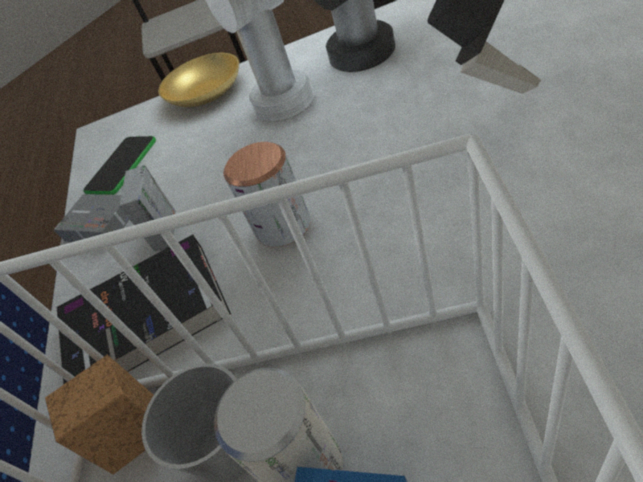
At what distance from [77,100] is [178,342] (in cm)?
321.3

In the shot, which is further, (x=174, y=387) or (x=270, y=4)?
(x=270, y=4)

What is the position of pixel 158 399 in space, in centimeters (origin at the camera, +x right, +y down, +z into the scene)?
(-13.8, 13.5, 42.4)

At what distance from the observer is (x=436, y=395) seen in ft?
1.442

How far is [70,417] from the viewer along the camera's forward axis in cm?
42.0

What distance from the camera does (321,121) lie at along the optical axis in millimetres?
769

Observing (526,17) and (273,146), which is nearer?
(273,146)

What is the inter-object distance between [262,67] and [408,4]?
1.244 ft

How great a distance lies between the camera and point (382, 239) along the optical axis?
0.576 meters

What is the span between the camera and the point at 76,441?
0.421 metres

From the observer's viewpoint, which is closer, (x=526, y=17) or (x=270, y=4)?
(x=270, y=4)

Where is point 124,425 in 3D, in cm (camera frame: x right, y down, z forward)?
(-17.5, 16.4, 44.3)

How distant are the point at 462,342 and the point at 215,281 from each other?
0.970ft

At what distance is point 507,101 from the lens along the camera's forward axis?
68.3 centimetres

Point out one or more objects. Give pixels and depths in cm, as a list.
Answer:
- phone [119, 165]: 82.4 cm
- box [145, 202]: 61.5 cm

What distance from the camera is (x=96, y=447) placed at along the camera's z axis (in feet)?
1.438

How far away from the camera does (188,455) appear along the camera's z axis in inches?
17.31

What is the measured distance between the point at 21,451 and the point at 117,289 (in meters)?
0.653
